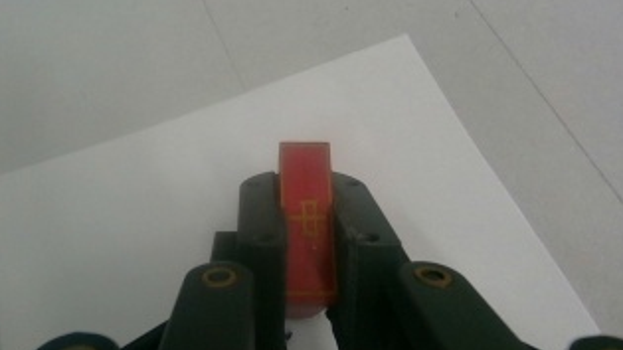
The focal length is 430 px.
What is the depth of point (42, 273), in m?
0.124
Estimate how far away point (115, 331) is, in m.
0.118
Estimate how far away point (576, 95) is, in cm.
14.2
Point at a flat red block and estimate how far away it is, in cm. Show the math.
Location: (307, 220)
Opposite edges: (305, 142), (309, 314)
Size in the image = √((309 − 305)² + (314 − 142)²) = 172 px
True size ≈ 3.7 cm
Depth = focal length × true size / size in the image = 430 × 3.7 / 172 = 9.2 cm
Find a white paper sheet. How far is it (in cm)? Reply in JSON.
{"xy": [139, 206], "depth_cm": 13.1}
